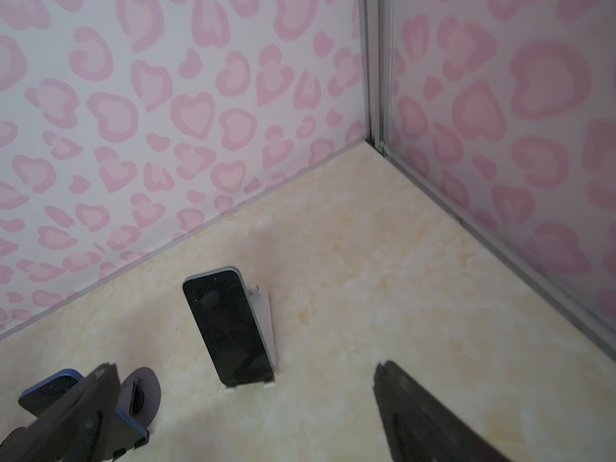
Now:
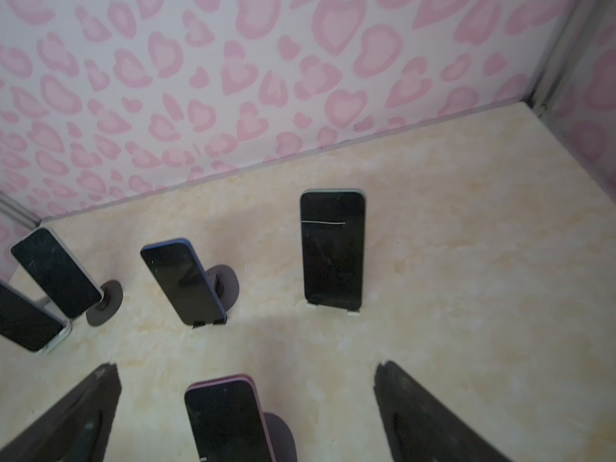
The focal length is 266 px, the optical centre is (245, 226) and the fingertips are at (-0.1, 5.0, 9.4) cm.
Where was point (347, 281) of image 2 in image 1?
[247, 356]
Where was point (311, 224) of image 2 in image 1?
[197, 309]
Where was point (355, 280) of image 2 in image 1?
[255, 353]
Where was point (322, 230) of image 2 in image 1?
[209, 312]
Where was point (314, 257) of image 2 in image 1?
[214, 340]
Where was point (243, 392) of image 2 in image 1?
out of view
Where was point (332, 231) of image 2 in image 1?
[221, 311]
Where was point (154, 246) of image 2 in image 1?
[37, 386]
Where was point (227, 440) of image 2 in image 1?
out of view
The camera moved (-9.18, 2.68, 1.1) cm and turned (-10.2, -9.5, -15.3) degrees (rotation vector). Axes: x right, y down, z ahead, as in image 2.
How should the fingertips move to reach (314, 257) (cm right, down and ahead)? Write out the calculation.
Match in image 1: (214, 340)
Lens distortion: small
Without the rotation = (214, 340) rotated by (10.2, 9.5, 15.3) degrees = (237, 281)
Shift in x = 237 − 314 = -77 px
Pixels from centre = 237 − 245 = -8 px
Depth = (focal length × move right − pixels from centre × move ahead) ÷ shift = (266 × (-9.18) − (-8) × 1.1) ÷ (-77) = (-2441.88 − (-8.8)) ÷ (-77) = -2433.08 ÷ (-77) = 31.6 cm
Right of the camera ≈ 8.3 cm
Down from the camera ≈ 3.5 cm
From the fingertips = (right, down, depth) − fingertips = (8.3, 3.5, 31.6) − (-0.1, 5.0, 9.4) = (8.4, -1.5, 22.2) cm
Between the fingers? no
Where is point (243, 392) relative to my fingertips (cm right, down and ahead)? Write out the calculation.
Match in image 1: out of view, so can't triangulate
Depth by eye ≈ 24.3 cm
Right of the camera ≈ -0.1 cm
Down from the camera ≈ 14.2 cm
From the fingertips = (right, down, depth) − fingertips = (-0.1, 14.2, 24.3) − (-0.1, 5.0, 9.4) = (0.0, 9.2, 14.9) cm
Between the fingers? no
